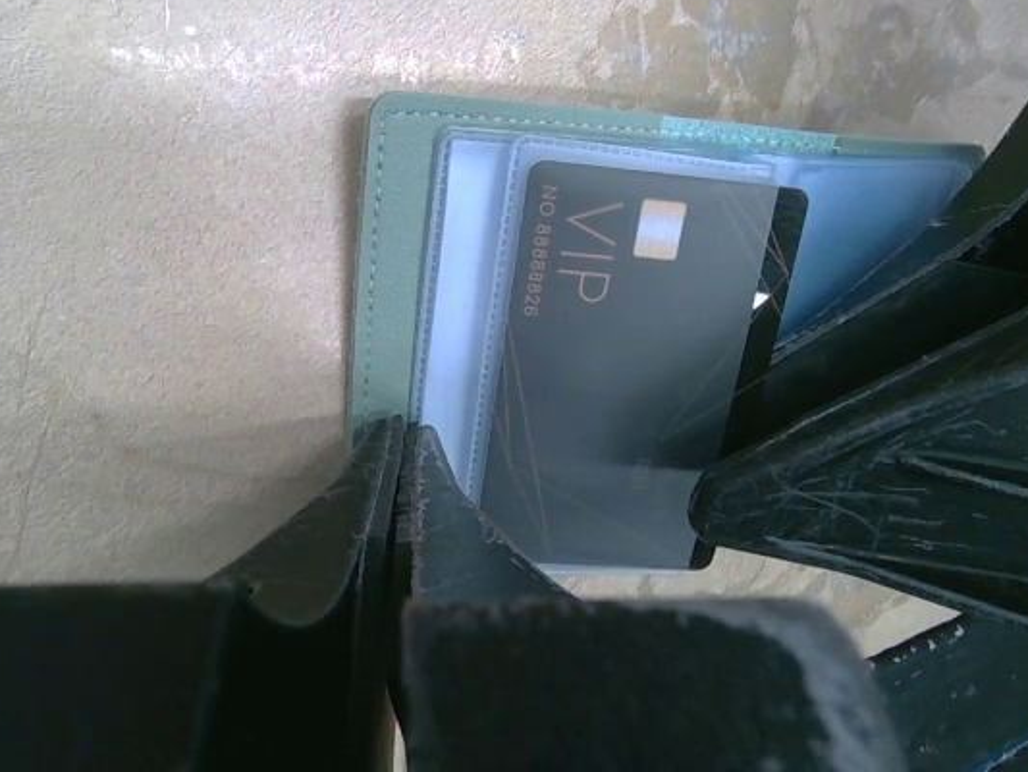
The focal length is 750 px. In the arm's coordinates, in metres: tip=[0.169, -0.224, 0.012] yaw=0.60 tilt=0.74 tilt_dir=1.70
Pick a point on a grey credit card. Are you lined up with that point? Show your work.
Grey credit card: pixel (652, 278)
Going straight down, the gripper lands at: (393, 429)
Gap right in the picture ≈ 0.044 m
Gap up in the picture ≈ 0.031 m
Picture right, in the arm's axes = (cos(yaw), sin(yaw)) = (cos(0.60), sin(0.60)) = (0.825, 0.565)
Picture up, in the arm's axes = (-sin(yaw), cos(yaw)) = (-0.565, 0.825)
Move = gap right × picture right + gap up × picture up = 0.044 × (0.825, 0.565) + 0.031 × (-0.565, 0.825) = (0.019, 0.050) m
Goal = tip + move = (0.169, -0.224) + (0.019, 0.050) = (0.188, -0.174) m
Distance to move = √(0.019² + 0.050²) = 0.053 m
Lined up (within 0.02 m)? 0.053 ≥ 0.02, so no
